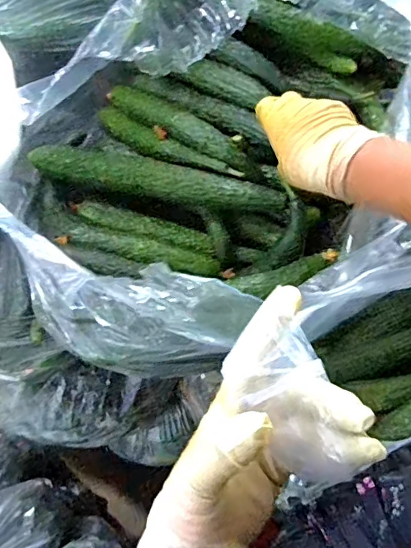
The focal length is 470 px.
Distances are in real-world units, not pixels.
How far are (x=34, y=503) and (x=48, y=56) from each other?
2.543 feet

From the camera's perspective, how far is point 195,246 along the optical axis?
1.836ft

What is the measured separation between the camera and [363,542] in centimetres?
24.8

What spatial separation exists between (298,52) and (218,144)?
5.73 inches

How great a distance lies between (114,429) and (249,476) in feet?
1.57

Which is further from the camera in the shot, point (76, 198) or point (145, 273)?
point (76, 198)

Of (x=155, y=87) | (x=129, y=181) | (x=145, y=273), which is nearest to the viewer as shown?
(x=145, y=273)

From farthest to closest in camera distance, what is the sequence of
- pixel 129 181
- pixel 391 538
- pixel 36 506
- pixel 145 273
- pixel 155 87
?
pixel 36 506
pixel 155 87
pixel 129 181
pixel 145 273
pixel 391 538

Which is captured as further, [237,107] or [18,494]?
[18,494]

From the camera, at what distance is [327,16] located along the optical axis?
19.16 inches

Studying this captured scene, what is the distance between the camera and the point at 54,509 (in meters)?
0.92

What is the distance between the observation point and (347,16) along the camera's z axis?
478 mm

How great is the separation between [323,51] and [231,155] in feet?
0.54

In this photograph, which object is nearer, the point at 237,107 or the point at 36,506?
the point at 237,107

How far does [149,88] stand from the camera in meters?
0.60

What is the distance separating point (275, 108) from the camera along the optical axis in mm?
462

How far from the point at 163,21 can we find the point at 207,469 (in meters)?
0.48

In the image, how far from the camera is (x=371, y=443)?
27.2cm

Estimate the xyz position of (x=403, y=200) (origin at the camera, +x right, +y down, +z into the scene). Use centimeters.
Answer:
(15.2, -5.7, 35.7)

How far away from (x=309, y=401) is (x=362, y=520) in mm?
66

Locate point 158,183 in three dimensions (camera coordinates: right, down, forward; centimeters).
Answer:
(-5.3, -10.3, 52.8)

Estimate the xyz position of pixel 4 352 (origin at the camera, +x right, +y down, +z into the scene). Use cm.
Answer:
(-25.0, 9.6, 59.6)

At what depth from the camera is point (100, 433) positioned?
71.2cm
